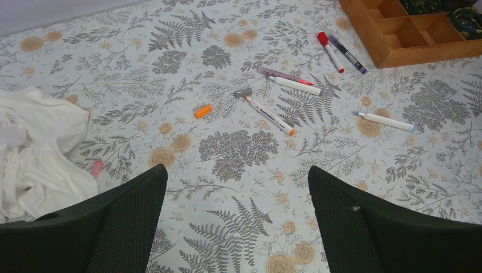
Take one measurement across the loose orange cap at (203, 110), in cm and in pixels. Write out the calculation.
Physical span ≈ 3.3 cm
Opposite edges: (195, 116), (211, 106)
Span in pixels = √((211 − 195)² + (116 − 106)²) = 19 px
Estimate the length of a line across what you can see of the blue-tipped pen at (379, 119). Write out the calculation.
Physical span ≈ 11.6 cm
Opposite edges: (352, 112), (416, 129)
Span in pixels = √((416 − 352)² + (129 − 112)²) = 66 px
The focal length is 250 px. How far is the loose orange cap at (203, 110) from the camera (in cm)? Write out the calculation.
Depth = focal length × physical span / span in pixels = 250 × 3.3 / 19 = 43.4 cm
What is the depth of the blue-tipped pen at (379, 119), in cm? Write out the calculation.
Depth = focal length × physical span / span in pixels = 250 × 11.6 / 66 = 43.9 cm
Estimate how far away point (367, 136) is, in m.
0.432
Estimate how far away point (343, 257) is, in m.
0.100
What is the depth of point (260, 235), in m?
0.349
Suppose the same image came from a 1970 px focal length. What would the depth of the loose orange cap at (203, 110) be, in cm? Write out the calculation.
Depth = focal length × physical span / span in pixels = 1970 × 3.3 / 19 = 342.2 cm
